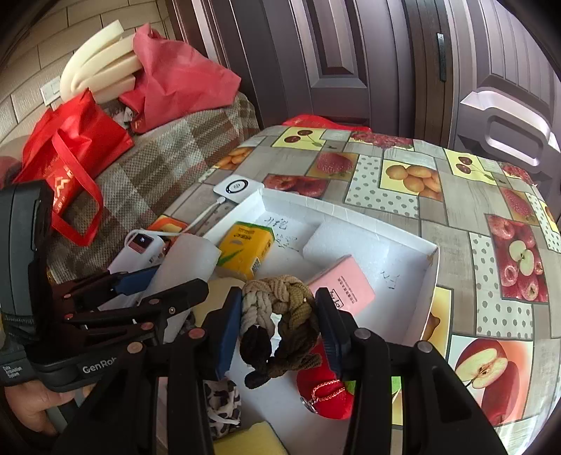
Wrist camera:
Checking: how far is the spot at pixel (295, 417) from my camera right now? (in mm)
about 138 millimeters

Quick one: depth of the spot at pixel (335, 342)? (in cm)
about 7.2 centimeters

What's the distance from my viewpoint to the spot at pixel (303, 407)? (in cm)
about 14.3 centimeters

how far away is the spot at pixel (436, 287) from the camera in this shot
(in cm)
about 19.4 centimeters

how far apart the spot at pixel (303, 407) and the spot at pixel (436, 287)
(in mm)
about 190 millimeters

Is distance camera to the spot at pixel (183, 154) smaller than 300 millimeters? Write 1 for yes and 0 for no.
0

